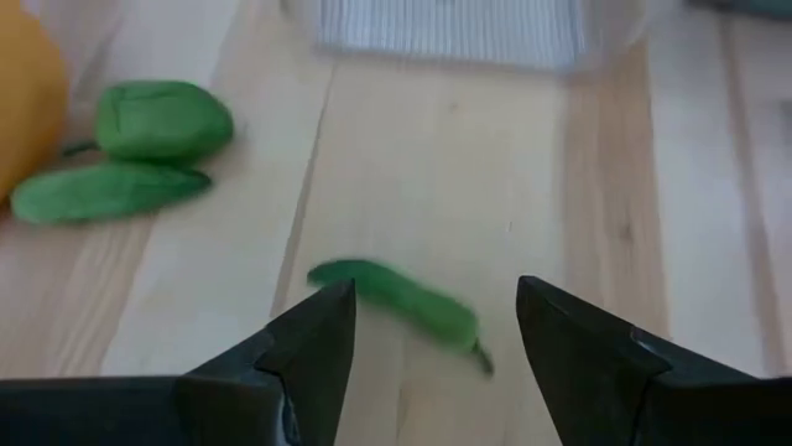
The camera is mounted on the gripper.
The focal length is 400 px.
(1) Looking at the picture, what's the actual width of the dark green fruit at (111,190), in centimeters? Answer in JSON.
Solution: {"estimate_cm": 1.7}
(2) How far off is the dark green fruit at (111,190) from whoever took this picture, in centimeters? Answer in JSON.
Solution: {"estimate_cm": 12.1}
